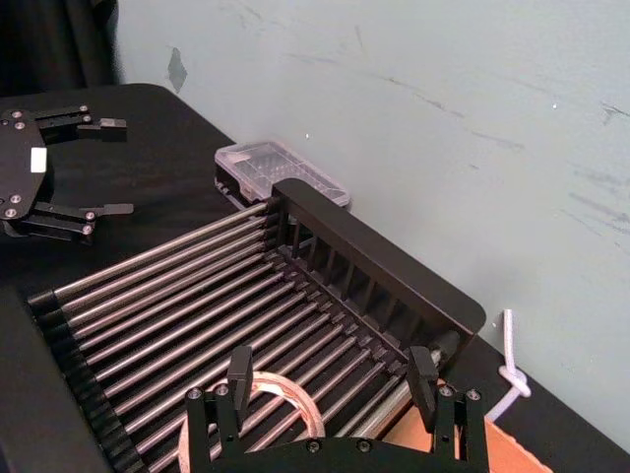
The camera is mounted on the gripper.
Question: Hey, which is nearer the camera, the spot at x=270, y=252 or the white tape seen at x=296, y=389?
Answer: The white tape seen at x=296, y=389

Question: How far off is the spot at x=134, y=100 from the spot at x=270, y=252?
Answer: About 0.459 m

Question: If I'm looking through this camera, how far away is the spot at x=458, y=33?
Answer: About 0.298 m

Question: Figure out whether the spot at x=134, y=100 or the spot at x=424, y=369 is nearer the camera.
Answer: The spot at x=424, y=369

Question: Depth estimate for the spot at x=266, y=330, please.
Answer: About 0.339 m

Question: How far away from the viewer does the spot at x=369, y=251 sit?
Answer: About 0.308 m

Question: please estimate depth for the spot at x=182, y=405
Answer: About 0.280 m

